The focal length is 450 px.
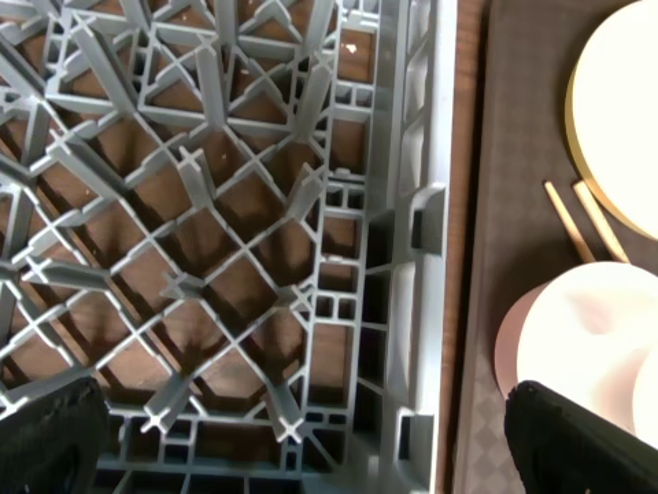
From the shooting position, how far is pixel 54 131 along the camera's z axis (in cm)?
25.2

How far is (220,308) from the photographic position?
0.265 metres

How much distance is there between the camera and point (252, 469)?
0.247 meters

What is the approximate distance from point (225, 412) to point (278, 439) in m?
0.049

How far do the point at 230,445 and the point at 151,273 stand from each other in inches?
4.36

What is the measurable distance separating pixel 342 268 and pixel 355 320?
3.3 centimetres

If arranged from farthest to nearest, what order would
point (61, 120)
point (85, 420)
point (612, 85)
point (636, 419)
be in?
point (612, 85), point (61, 120), point (636, 419), point (85, 420)

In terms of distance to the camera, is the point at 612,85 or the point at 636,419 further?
the point at 612,85

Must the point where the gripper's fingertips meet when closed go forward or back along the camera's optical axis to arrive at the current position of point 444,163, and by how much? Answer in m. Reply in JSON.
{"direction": "forward", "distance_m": 0.102}

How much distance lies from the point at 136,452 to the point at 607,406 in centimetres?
24.6

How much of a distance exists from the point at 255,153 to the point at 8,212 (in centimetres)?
14.9

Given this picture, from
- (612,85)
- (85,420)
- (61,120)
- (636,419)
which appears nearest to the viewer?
(85,420)

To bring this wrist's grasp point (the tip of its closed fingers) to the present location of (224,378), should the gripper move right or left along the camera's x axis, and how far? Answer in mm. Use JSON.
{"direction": "left", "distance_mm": 56}

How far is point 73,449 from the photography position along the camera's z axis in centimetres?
8.1

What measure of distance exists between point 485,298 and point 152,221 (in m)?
0.217

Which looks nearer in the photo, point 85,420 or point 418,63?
point 85,420

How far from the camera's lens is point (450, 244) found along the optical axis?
29.8 cm

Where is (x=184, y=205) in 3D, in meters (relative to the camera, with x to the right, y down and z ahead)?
(-0.089, -0.026, 0.268)

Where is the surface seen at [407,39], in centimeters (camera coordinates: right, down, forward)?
(4.3, -11.4, 24.7)

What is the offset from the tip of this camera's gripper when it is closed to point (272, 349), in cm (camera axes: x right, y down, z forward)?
(-2.8, 2.8, 17.2)

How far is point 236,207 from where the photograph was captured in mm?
273

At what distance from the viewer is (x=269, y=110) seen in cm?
28.0

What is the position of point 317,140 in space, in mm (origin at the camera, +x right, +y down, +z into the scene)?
(-8, -66, 279)

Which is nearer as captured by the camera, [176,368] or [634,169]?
[176,368]

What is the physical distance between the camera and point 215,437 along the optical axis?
0.253m

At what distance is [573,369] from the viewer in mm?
240

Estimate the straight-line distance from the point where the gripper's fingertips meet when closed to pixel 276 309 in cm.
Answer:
16.6
